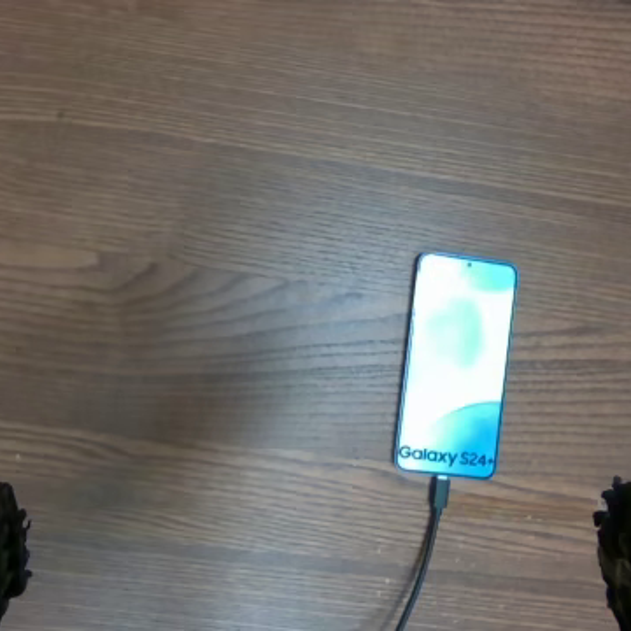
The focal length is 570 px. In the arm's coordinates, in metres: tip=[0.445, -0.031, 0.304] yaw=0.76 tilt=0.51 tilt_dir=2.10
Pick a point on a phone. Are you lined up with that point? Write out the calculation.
Phone: at (454, 375)
Spot straight below the gripper: (239, 382)
Offset right in the image ≈ 0.154 m
Offset up in the image ≈ 0.005 m
Image right, in the arm's axes = (cos(yaw), sin(yaw)) = (cos(0.76), sin(0.76)) = (0.725, 0.689)
Image up, in the arm's axes = (-sin(yaw), cos(yaw)) = (-0.689, 0.725)
Move = offset right × image right + offset up × image up = 0.154 × (0.725, 0.689) + 0.005 × (-0.689, 0.725) = (0.108, 0.110) m
Target = tip + move = (0.445, -0.031) + (0.108, 0.110) = (0.553, 0.079) m
Distance to move = √(0.108² + 0.110²) = 0.154 m
Lined up (within 0.02 m)? 0.154 ≥ 0.02, so no
